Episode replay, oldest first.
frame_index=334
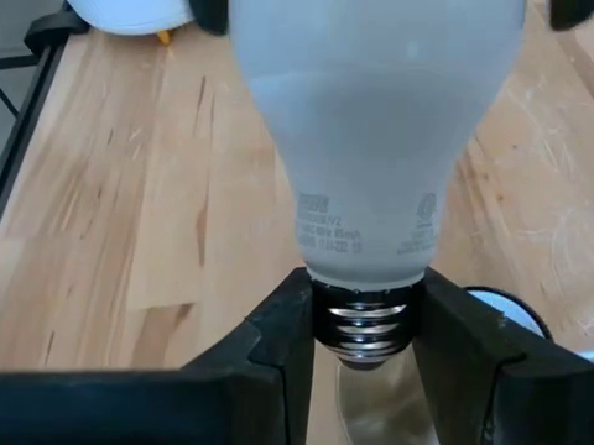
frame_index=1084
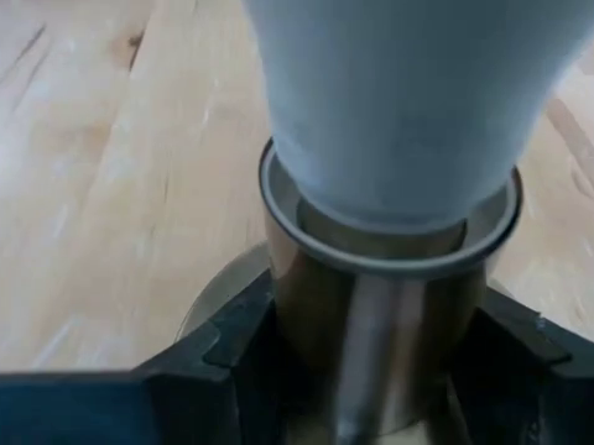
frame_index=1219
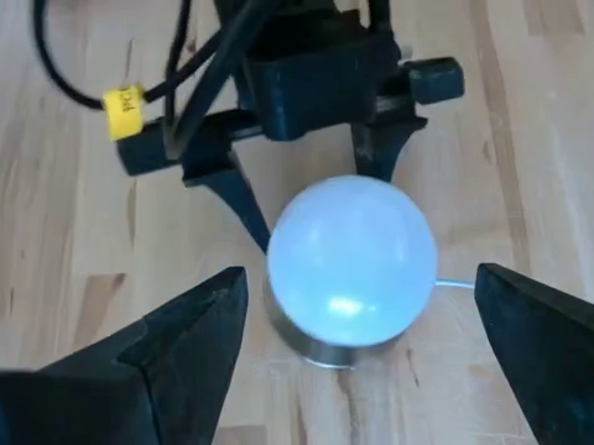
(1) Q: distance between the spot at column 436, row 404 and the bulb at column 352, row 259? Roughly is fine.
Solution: Approximately 19 centimeters.
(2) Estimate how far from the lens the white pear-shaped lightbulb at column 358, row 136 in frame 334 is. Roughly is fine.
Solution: Approximately 8 centimeters.
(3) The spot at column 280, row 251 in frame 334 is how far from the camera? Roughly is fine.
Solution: Approximately 24 centimeters.
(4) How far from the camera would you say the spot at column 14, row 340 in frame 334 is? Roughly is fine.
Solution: Approximately 24 centimeters.
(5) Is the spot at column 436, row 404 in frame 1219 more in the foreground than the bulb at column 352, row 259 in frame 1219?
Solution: Nope.
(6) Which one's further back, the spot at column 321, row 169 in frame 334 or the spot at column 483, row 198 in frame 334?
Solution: The spot at column 483, row 198 in frame 334.
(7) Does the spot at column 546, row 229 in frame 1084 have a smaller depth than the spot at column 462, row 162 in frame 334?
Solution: Yep.
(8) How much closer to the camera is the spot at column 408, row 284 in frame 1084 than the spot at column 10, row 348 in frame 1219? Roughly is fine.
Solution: 23 centimeters.
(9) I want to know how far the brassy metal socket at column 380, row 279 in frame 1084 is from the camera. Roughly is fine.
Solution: Approximately 6 centimeters.
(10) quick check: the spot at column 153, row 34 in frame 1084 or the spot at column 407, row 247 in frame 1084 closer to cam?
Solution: The spot at column 407, row 247 in frame 1084.
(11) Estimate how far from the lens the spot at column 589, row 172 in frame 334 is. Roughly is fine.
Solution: Approximately 23 centimeters.
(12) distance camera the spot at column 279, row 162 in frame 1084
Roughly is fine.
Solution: Approximately 7 centimeters.
